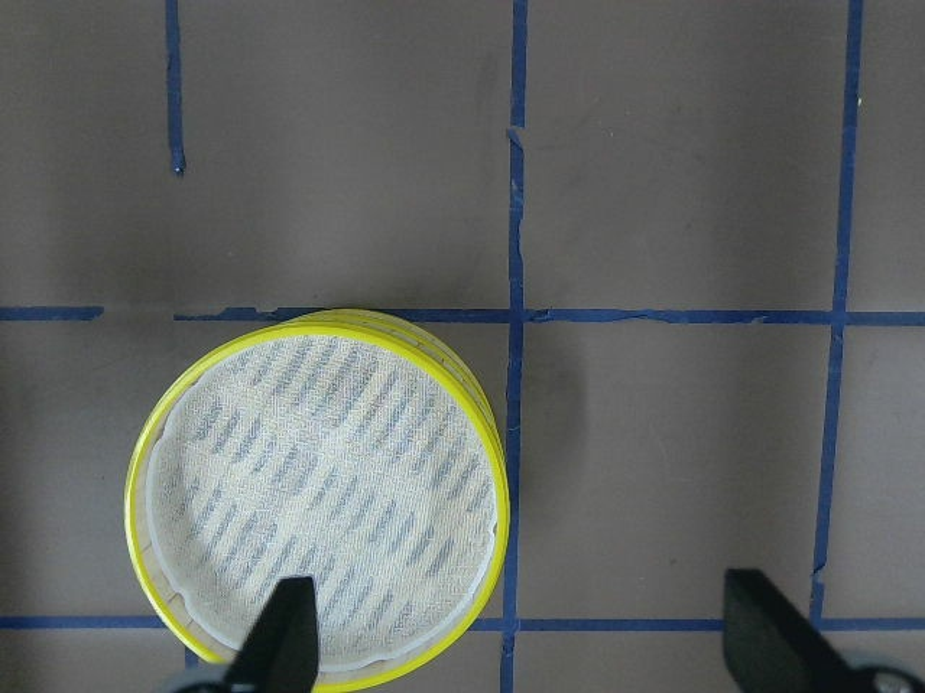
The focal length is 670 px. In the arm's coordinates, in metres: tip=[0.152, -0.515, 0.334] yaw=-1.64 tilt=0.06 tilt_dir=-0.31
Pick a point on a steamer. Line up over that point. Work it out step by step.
Steamer: pixel (318, 507)
Where the gripper would land: (484, 434)
Offset right in the image ≈ -0.105 m
Offset up in the image ≈ -0.050 m
Image right, in the arm's axes = (cos(yaw), sin(yaw)) = (cos(-1.64), sin(-1.64)) = (-0.069, -0.998)
Image up, in the arm's axes = (-sin(yaw), cos(yaw)) = (0.998, -0.069)
Move = offset right × image right + offset up × image up = -0.105 × (-0.069, -0.998) + (-0.050) × (0.998, -0.069) = (-0.043, 0.108) m
Goal = tip + move = (0.152, -0.515) + (-0.043, 0.108) = (0.109, -0.407) m
Length of the move = √((-0.043)² + 0.108²) = 0.116 m
Lined up before moving (within 0.02 m)? 0.116 ≥ 0.02, so no
